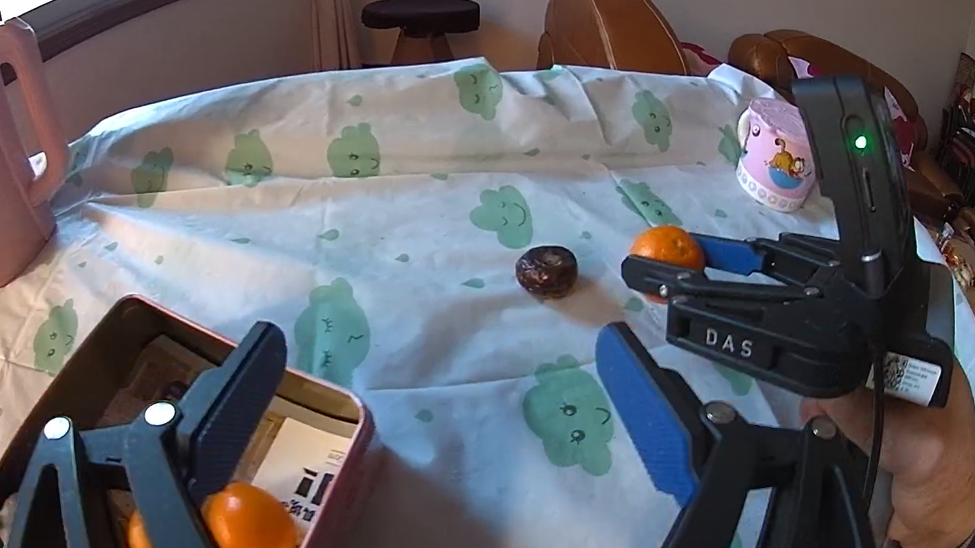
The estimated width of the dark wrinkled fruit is 0.04 m.
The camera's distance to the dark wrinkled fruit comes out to 0.23 m.
